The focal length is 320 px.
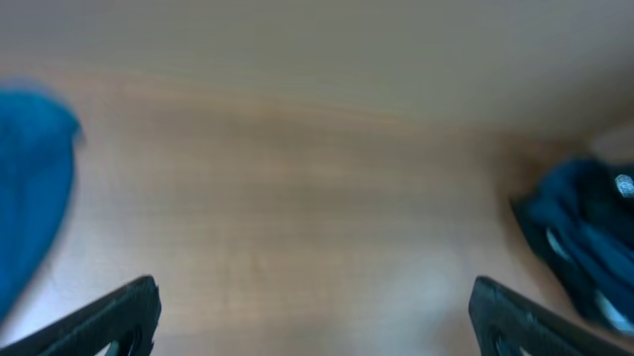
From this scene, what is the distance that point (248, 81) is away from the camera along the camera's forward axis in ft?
1.816

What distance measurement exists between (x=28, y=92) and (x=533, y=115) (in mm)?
944

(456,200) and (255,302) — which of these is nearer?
(255,302)

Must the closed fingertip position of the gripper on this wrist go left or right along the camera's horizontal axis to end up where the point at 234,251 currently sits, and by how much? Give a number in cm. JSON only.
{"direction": "left", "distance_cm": 10.7}

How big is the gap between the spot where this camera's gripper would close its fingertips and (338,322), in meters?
0.346

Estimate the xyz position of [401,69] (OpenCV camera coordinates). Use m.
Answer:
(0.150, -0.195, 0.573)

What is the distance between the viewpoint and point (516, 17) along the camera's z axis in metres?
0.505

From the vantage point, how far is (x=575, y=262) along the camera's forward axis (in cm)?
53.2

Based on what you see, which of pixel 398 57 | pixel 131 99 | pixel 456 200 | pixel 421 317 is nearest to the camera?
pixel 421 317

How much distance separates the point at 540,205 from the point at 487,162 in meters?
0.144

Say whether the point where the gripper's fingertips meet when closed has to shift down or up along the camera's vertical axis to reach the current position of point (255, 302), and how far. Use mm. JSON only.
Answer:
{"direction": "down", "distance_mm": 116}

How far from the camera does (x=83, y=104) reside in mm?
466

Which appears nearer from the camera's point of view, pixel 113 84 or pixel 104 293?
pixel 104 293

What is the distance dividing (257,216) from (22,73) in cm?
40.2

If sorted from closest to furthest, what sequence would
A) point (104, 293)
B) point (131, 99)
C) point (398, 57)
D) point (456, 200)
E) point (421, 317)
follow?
1. point (104, 293)
2. point (421, 317)
3. point (131, 99)
4. point (398, 57)
5. point (456, 200)

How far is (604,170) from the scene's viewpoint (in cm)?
56.3

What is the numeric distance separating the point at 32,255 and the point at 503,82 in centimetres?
78.3

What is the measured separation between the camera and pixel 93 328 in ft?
0.223

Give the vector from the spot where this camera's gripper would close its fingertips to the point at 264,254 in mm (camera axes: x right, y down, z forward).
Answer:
(-69, 67, 331)

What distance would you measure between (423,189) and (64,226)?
53.1cm

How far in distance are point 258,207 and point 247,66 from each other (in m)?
0.236

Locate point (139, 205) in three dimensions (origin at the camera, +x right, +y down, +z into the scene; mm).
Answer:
(-229, 34, 411)

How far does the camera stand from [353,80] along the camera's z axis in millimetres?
582

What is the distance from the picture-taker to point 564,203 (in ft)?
1.815

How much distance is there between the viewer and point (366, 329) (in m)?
0.412

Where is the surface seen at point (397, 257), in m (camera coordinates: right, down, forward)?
(0.121, 0.119, 0.486)

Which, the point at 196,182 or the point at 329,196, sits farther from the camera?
the point at 329,196
